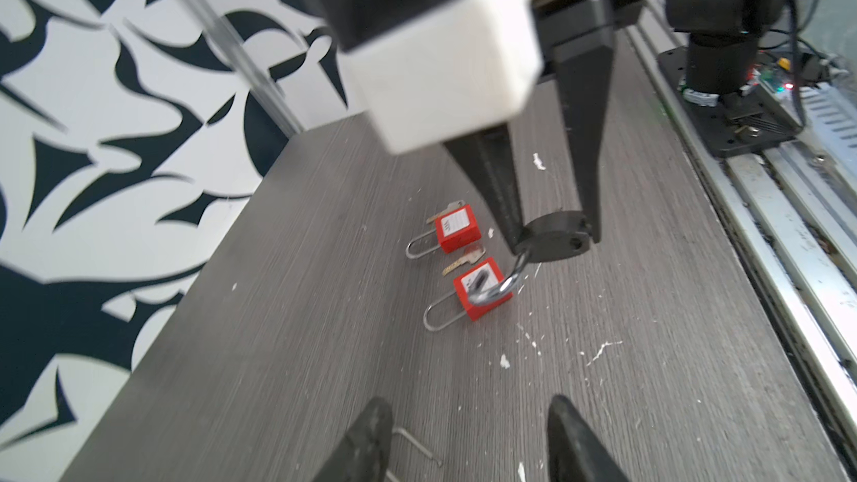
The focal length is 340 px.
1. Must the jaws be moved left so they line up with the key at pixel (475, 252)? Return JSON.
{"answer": false}
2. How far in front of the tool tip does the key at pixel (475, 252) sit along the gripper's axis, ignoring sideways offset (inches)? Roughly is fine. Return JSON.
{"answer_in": 10}
